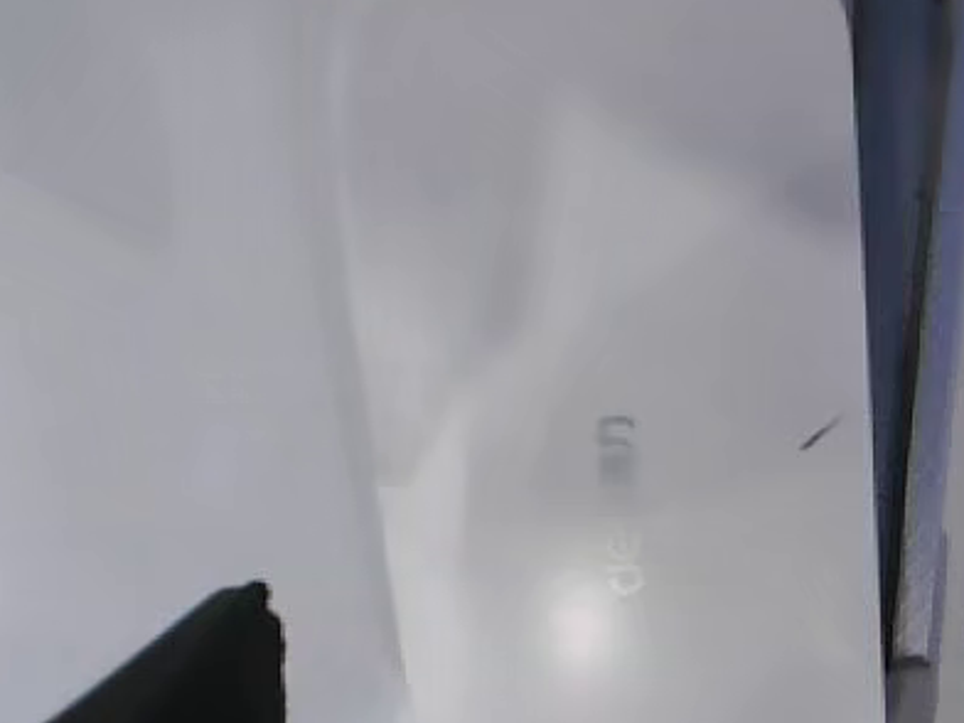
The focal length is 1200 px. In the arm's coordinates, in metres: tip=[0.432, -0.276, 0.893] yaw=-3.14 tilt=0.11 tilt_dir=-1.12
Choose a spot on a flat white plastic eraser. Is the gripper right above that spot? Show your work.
Flat white plastic eraser: at (616, 424)
Where the gripper would land: (630, 507)
Gap right in the image ≈ -0.002 m
Gap up in the image ≈ 0.010 m
Image right, in the arm's axes = (cos(yaw), sin(yaw)) = (cos(-3.14), sin(-3.14)) = (-1.000, -0.002)
Image up, in the arm's axes = (-sin(yaw), cos(yaw)) = (0.002, -1.000)
Move = gap right * image right + gap up * image up = -0.002 * (-1.000, -0.002) + 0.010 * (0.002, -1.000) = (0.002, -0.010) m
New position = tip + move = (0.432, -0.276) + (0.002, -0.010) = (0.434, -0.286) m
Length of the move = sqrt(0.002^2 + (-0.010)^2) = 0.010 m
Lined up (within 0.02 m)? 0.010 < 0.02, so yes
